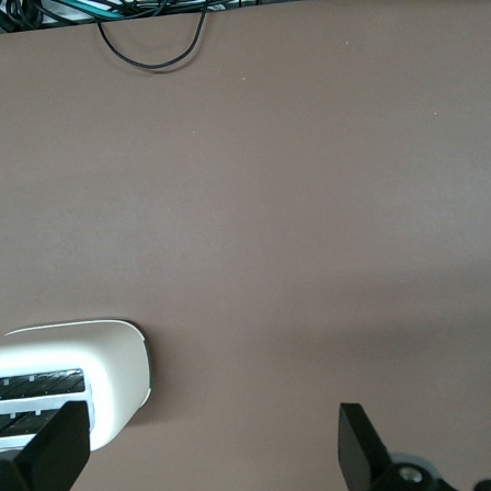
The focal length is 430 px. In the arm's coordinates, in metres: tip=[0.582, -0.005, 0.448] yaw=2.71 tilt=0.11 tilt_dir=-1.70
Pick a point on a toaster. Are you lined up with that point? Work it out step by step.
Toaster: at (40, 385)
Going straight down, the gripper lands at: (244, 315)
Gap right in the picture ≈ -0.249 m
Gap up in the picture ≈ -0.073 m
Picture right, in the arm's axes = (cos(yaw), sin(yaw)) = (cos(2.71), sin(2.71)) = (-0.908, 0.418)
Picture up, in the arm's axes = (-sin(yaw), cos(yaw)) = (-0.418, -0.908)
Move = gap right × picture right + gap up × picture up = -0.249 × (-0.908, 0.418) + (-0.073) × (-0.418, -0.908) = (0.257, -0.038) m
New position = tip + move = (0.582, -0.005) + (0.257, -0.038) = (0.839, -0.043) m
Length of the move = √(0.257² + (-0.038)²) = 0.260 m
Lined up (within 0.02 m)? 0.260 ≥ 0.02, so no
